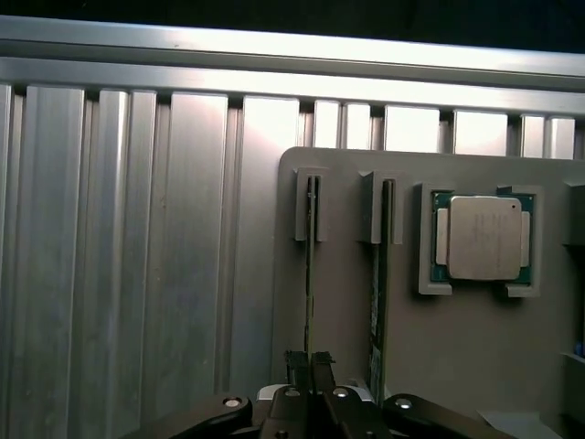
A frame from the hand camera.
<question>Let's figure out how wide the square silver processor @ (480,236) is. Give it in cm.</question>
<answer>3.9 cm.</answer>
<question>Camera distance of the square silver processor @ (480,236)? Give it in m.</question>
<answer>0.186 m.</answer>
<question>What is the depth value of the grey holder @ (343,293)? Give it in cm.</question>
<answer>19.7 cm.</answer>
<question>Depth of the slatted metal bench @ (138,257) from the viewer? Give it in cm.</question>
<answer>19.6 cm.</answer>
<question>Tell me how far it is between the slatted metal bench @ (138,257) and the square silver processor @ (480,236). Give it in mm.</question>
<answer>183 mm.</answer>
